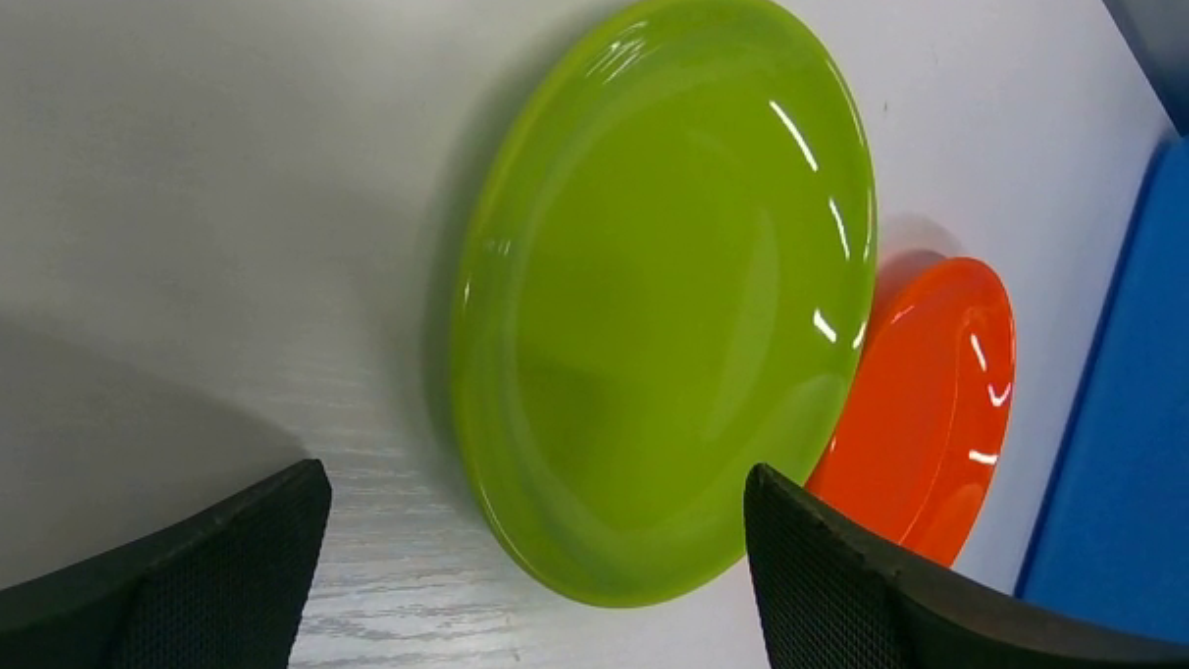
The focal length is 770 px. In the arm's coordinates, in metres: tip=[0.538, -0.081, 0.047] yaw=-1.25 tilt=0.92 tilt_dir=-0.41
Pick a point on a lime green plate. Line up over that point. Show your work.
Lime green plate: pixel (668, 265)
Going straight down, the gripper lands at: (480, 454)
Gap right in the image ≈ 0.058 m
Gap up in the image ≈ 0.036 m
Image right, in the arm's axes = (cos(yaw), sin(yaw)) = (cos(-1.25), sin(-1.25)) = (0.315, -0.949)
Image up, in the arm's axes = (-sin(yaw), cos(yaw)) = (0.949, 0.315)
Move = gap right × image right + gap up × image up = 0.058 × (0.315, -0.949) + 0.036 × (0.949, 0.315) = (0.052, -0.044) m
New position = tip + move = (0.538, -0.081) + (0.052, -0.044) = (0.590, -0.125) m
Distance to move = √(0.052² + (-0.044)²) = 0.068 m
Already lined up (within 0.02 m)? 0.068 ≥ 0.02, so no
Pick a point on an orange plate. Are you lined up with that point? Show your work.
Orange plate: pixel (907, 462)
Going straight down, the gripper lands at: (480, 454)
Gap right in the image ≈ 0.210 m
Gap up in the image ≈ -0.050 m
Image right, in the arm's axes = (cos(yaw), sin(yaw)) = (cos(-1.25), sin(-1.25)) = (0.315, -0.949)
Image up, in the arm's axes = (-sin(yaw), cos(yaw)) = (0.949, 0.315)
Move = gap right × image right + gap up × image up = 0.210 × (0.315, -0.949) + (-0.050) × (0.949, 0.315) = (0.019, -0.215) m
New position = tip + move = (0.538, -0.081) + (0.019, -0.215) = (0.557, -0.296) m
Distance to move = √(0.019² + (-0.215)²) = 0.216 m
Lined up (within 0.02 m)? 0.216 ≥ 0.02, so no
